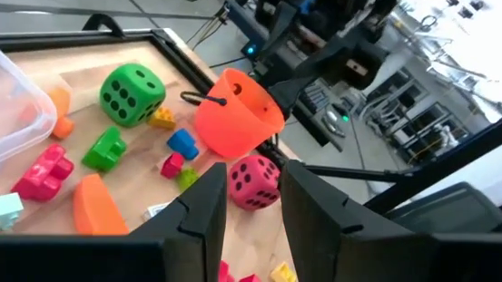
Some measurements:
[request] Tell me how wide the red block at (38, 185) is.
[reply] 3.7 cm.
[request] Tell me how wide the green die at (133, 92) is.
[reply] 10.5 cm.
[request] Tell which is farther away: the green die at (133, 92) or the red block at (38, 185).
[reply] The green die.
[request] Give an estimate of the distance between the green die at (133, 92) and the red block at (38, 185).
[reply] 20.2 cm.
